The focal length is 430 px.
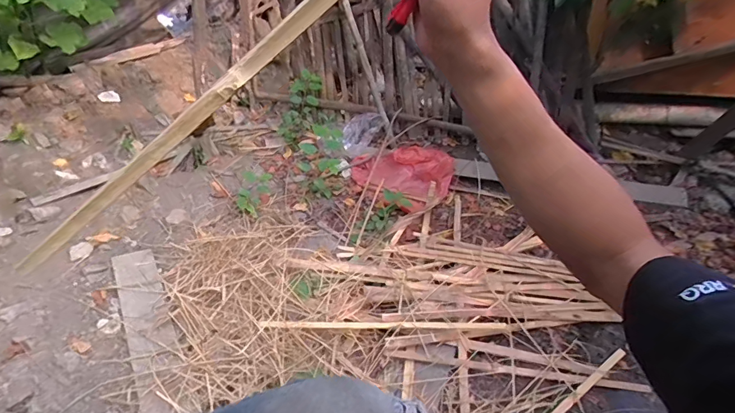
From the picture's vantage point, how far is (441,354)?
3.338 feet

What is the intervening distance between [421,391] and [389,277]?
30.6 centimetres

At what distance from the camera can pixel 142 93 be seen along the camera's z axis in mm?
1796

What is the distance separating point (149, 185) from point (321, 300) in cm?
80.2

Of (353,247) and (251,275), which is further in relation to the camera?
(353,247)

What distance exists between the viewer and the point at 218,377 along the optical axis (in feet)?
3.156

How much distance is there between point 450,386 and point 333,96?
1.320m

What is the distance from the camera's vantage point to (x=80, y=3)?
1328 millimetres

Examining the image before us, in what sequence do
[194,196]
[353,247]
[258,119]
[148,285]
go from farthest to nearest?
[258,119] > [194,196] > [353,247] > [148,285]

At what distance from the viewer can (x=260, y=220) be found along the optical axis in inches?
55.24

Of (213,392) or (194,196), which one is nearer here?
(213,392)

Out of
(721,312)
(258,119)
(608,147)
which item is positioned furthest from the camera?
(258,119)

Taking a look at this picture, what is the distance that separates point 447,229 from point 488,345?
46.1 cm

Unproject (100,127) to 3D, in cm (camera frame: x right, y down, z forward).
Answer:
(-103.2, -30.6, 164.7)

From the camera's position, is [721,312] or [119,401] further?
[119,401]

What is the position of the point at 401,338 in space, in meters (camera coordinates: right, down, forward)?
(0.082, 0.320, 1.031)

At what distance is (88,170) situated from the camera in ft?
4.828

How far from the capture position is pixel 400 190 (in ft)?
5.164

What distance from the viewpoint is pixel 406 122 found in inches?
71.67

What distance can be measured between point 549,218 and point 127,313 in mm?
1092

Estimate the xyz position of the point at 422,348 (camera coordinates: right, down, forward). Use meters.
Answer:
(0.133, 0.342, 1.024)

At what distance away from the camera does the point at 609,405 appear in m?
0.925

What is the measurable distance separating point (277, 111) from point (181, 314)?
3.755 feet
